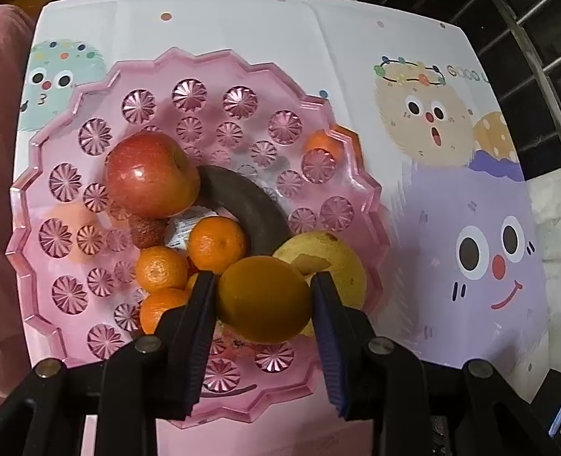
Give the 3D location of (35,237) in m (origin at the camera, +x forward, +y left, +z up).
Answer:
(0.192, 0.170, -0.011)

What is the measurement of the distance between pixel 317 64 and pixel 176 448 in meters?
0.421

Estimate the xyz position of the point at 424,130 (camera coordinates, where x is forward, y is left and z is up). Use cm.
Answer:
(38.5, -18.3, 11.8)

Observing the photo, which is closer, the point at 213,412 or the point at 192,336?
the point at 192,336

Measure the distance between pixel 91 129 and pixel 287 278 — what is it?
20.4cm

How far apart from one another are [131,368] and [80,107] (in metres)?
0.220

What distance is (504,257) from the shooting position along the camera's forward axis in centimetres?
39.4

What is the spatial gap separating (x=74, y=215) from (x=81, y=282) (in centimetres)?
5.2

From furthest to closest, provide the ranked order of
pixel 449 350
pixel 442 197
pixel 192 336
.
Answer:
1. pixel 442 197
2. pixel 449 350
3. pixel 192 336

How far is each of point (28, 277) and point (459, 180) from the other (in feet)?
1.508

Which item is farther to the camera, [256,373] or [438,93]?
[438,93]

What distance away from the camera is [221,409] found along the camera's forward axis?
20.2 centimetres

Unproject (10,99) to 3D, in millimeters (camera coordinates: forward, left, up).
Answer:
(414, 467, 212)

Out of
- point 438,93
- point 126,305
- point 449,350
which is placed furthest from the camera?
point 438,93

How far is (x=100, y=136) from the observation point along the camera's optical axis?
0.231 meters

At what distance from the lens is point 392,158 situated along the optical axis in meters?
0.360

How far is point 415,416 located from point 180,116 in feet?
0.886

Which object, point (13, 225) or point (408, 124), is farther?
point (408, 124)

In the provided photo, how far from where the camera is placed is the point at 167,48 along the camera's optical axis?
0.304 meters

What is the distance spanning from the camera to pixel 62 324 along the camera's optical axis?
18.8 centimetres

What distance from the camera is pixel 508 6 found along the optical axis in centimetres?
46.8

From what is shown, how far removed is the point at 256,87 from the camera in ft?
0.858

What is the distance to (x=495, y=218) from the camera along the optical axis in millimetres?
400
